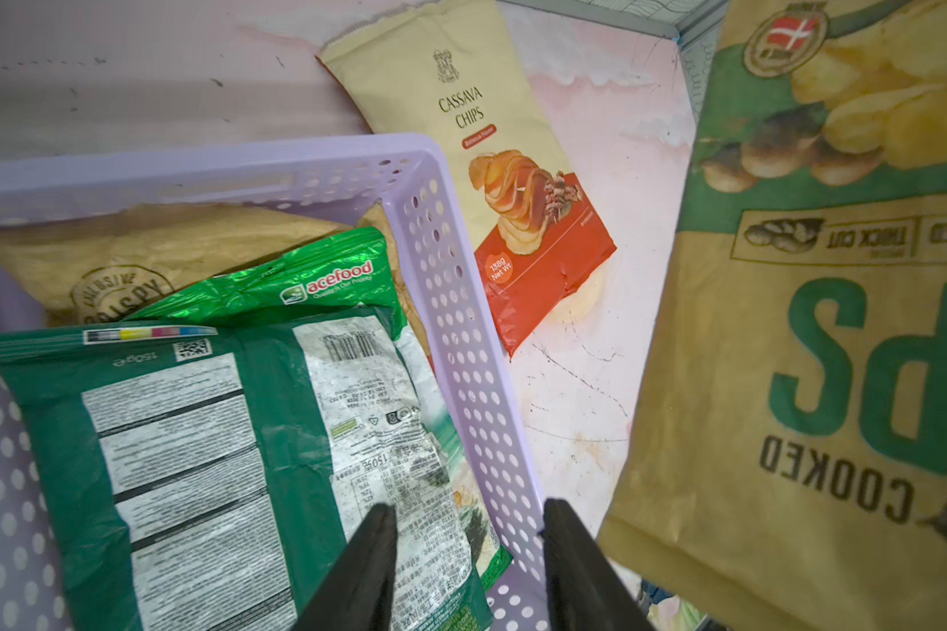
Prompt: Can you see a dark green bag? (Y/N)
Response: Y.

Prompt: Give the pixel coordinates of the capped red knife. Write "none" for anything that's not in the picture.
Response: none

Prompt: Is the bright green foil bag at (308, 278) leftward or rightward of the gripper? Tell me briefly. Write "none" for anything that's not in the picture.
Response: To reach the bright green foil bag at (308, 278), the hand has to go left.

